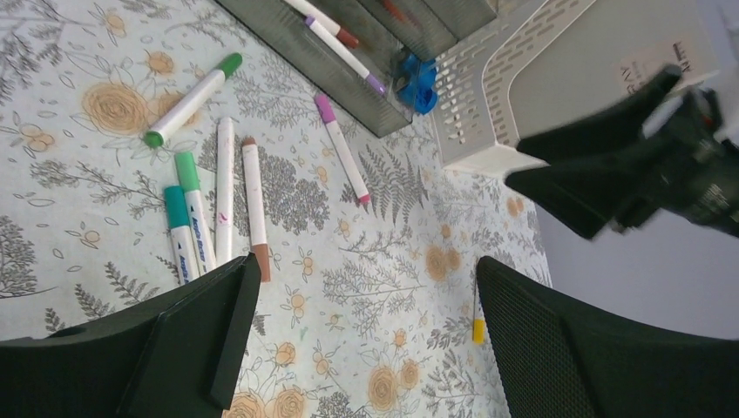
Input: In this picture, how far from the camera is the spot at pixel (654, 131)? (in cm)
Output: 22.8 cm
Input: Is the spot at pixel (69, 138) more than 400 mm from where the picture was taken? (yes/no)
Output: no
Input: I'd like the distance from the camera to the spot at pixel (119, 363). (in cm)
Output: 6.7 cm
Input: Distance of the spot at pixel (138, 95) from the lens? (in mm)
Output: 274 mm
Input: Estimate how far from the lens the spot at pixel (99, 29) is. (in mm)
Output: 267 mm
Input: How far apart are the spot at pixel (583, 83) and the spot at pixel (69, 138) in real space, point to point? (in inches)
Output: 22.5 in
